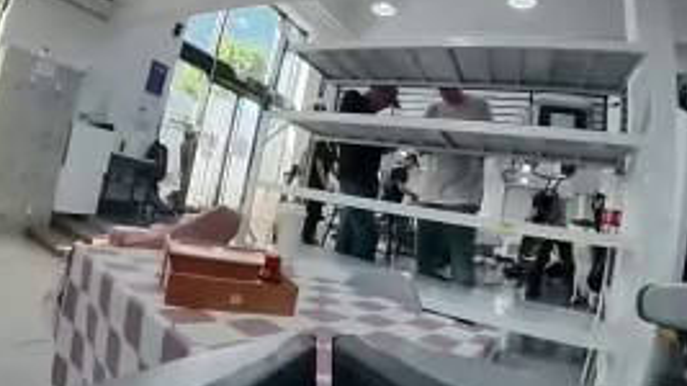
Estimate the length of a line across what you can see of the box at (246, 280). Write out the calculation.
True size ≈ 24.0 cm
Edge pixels: (162, 274), (296, 285)
Apparent size = √((296 - 162)² + (285 - 274)²) = 134 px
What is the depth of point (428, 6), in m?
7.555
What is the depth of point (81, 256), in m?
0.794
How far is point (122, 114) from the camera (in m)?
4.756
